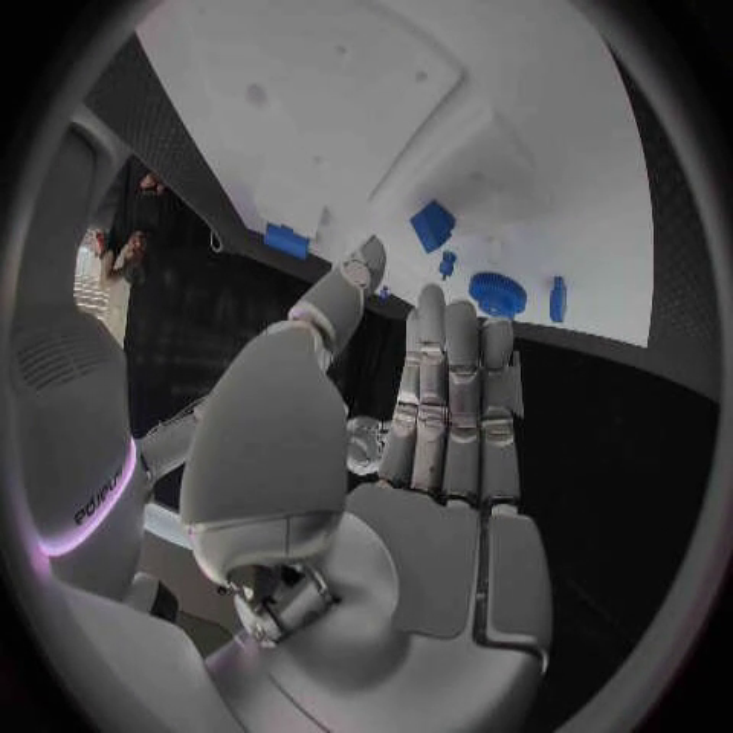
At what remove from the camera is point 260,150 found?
0.347ft

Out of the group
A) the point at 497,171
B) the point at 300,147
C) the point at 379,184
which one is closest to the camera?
the point at 497,171

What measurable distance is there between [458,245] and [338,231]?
0.442 ft

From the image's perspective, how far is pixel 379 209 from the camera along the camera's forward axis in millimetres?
150

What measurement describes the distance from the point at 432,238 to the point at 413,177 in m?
0.03

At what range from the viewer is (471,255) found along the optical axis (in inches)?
6.16

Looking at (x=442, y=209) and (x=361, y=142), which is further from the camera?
(x=442, y=209)

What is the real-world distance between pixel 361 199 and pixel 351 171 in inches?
1.00

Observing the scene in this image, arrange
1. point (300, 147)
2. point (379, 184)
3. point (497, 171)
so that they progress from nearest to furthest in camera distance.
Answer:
1. point (497, 171)
2. point (300, 147)
3. point (379, 184)

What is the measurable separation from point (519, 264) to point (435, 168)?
3.76 inches

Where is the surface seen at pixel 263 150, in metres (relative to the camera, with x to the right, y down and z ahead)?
(-0.076, -0.124, 0.106)

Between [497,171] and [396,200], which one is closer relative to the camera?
[497,171]

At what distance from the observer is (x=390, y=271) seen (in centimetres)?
25.8

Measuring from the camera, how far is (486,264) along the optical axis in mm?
156

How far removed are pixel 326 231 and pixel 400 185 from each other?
0.14 metres

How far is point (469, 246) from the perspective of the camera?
5.74 inches

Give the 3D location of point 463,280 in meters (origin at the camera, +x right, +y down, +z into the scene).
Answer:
(0.104, -0.076, 0.207)

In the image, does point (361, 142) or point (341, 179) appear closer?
point (361, 142)

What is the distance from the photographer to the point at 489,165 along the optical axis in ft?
0.22

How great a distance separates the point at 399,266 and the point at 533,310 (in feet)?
0.53

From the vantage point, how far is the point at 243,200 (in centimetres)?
19.5

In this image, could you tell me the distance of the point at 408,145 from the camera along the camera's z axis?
0.08 meters

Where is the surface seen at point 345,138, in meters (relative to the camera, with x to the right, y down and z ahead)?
(-0.013, -0.097, 0.084)
